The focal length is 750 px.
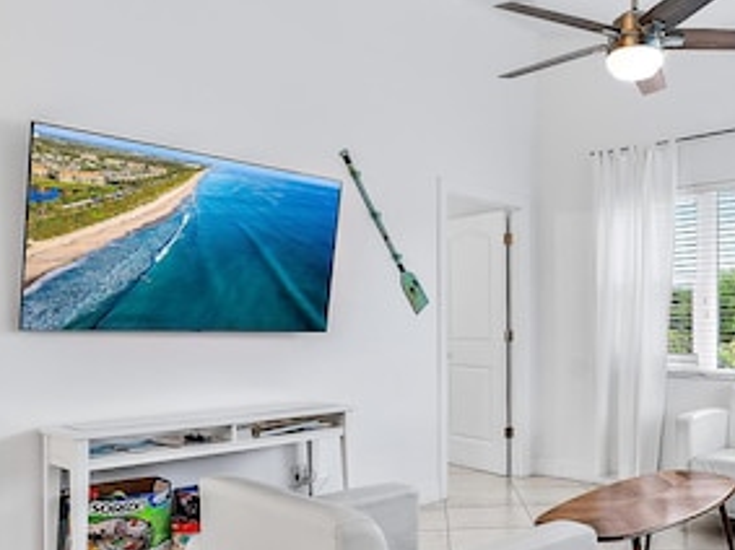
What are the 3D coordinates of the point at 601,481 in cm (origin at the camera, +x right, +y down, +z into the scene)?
(167, 147, 505)

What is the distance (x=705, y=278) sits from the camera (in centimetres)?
469

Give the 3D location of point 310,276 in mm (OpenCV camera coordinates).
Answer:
(-275, 19, 4095)

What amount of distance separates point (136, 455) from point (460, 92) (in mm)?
3136

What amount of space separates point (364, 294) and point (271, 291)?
2.28ft

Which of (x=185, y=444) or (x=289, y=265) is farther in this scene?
(x=289, y=265)

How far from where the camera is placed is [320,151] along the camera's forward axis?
426 cm

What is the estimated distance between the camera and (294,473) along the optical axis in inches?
161

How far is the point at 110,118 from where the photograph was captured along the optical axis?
11.5 ft

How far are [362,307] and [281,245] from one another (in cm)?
70

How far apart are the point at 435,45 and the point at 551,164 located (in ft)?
4.32

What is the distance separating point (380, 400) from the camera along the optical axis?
14.6 feet

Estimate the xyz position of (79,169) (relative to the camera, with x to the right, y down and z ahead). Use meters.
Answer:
(-1.13, -0.41, 3.30)

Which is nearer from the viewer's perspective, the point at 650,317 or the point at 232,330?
the point at 232,330

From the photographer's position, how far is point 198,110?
3.80m

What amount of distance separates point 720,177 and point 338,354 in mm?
2674

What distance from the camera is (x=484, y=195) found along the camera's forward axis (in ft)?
16.9

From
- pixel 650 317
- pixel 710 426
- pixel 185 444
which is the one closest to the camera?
pixel 185 444

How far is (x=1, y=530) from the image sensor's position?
316 centimetres

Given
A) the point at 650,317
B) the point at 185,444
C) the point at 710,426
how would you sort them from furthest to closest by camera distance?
the point at 650,317 → the point at 710,426 → the point at 185,444

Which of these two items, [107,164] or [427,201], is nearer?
[107,164]

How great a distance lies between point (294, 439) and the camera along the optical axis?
3.61 meters

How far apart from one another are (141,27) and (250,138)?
68 centimetres
